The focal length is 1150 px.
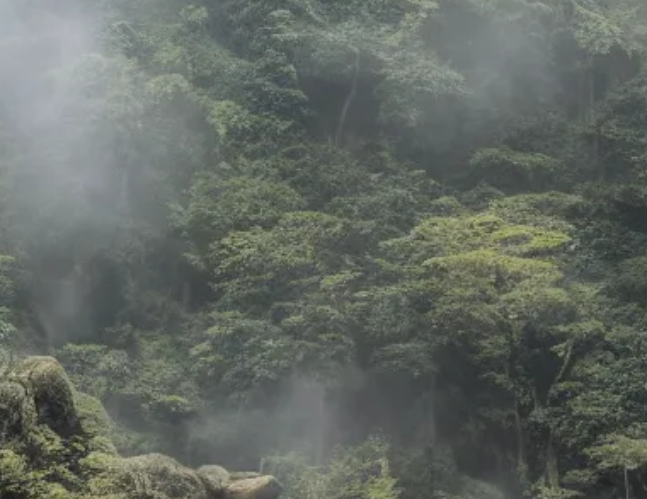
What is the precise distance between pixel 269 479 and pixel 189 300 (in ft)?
31.6

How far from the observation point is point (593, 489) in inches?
1192

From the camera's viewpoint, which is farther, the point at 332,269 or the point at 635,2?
the point at 635,2

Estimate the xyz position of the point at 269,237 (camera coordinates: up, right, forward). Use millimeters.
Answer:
(374, -1639, 35351)

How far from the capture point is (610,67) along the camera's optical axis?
43.4 meters

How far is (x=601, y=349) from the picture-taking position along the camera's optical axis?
32835mm

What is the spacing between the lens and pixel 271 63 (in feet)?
138

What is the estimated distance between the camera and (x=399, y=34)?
4162 centimetres

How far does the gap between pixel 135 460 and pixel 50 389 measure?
2.50 meters

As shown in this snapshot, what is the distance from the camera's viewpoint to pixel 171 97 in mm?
38685

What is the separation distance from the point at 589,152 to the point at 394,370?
1288 centimetres

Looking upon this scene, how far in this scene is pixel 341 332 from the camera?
33.5 metres

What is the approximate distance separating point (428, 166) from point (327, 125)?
4.09 metres

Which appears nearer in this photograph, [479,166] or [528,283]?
[528,283]

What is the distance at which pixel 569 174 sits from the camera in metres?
41.3

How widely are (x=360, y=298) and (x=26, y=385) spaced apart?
16.5m

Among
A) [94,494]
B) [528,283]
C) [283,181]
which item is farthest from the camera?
[283,181]

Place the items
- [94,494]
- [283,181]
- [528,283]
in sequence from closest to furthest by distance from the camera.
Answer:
[94,494], [528,283], [283,181]

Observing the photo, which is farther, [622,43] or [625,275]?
[622,43]

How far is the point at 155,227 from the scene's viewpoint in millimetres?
38099

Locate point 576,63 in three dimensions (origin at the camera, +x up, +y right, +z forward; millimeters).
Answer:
(7088, 9653, 43616)

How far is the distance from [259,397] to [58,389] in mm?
14433

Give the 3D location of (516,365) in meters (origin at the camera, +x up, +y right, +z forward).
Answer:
(-3.32, 5.55, 33.08)
